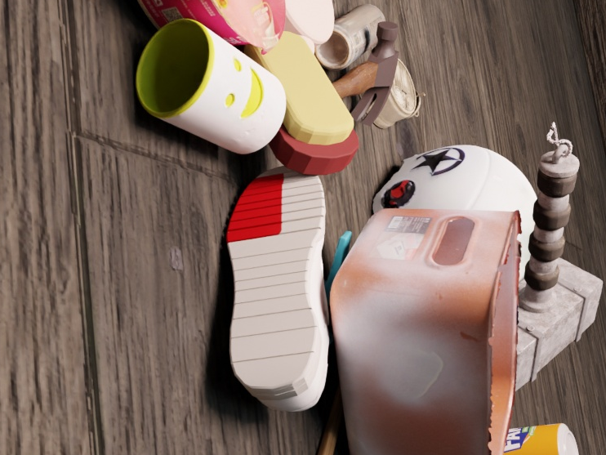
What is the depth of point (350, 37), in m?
0.913
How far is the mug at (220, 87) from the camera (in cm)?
64.3
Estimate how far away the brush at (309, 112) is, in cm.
71.7
